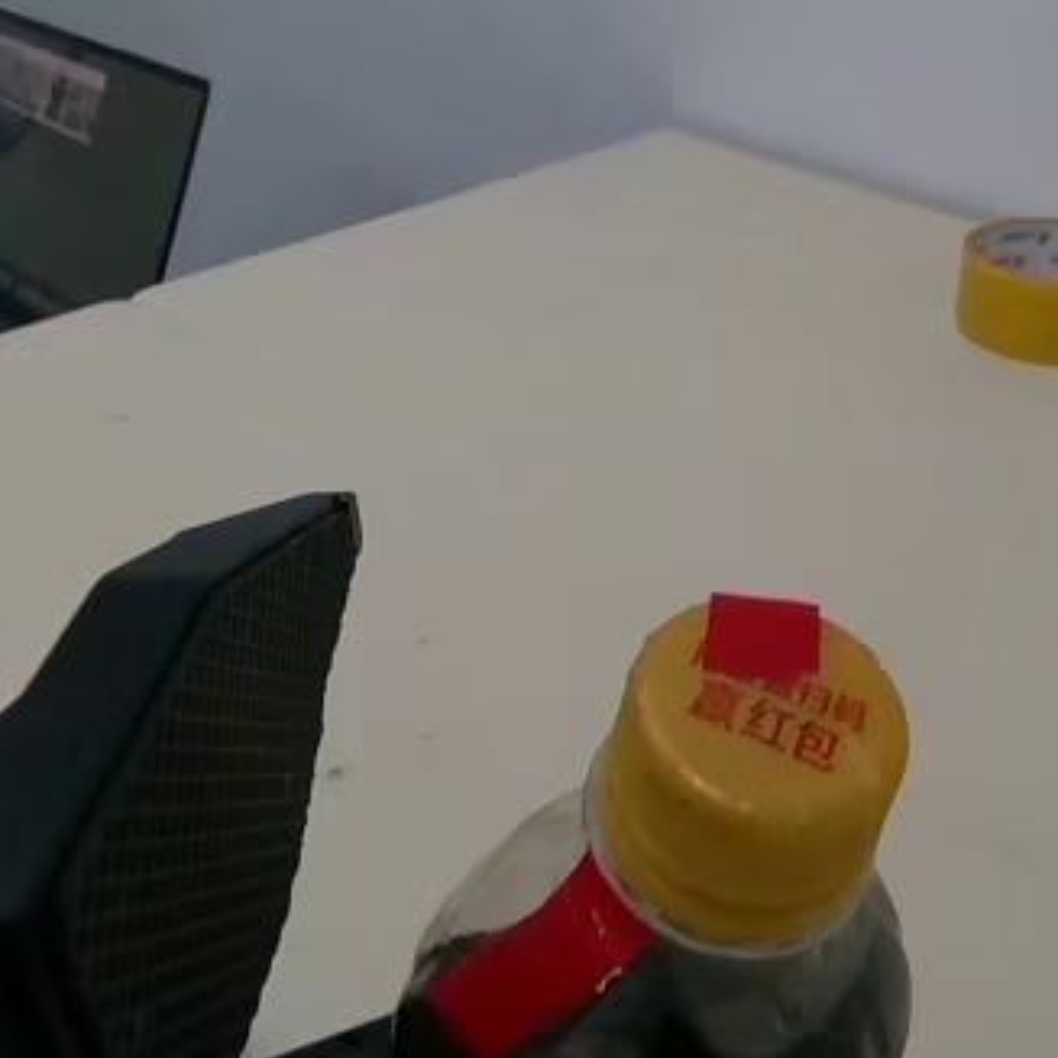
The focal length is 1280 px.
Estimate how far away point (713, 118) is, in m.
0.772
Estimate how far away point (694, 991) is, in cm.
12.8
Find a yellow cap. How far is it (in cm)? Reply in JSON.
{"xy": [749, 791], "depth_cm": 11.5}
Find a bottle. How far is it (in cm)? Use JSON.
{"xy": [655, 994], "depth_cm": 12.8}
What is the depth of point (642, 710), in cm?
12.3
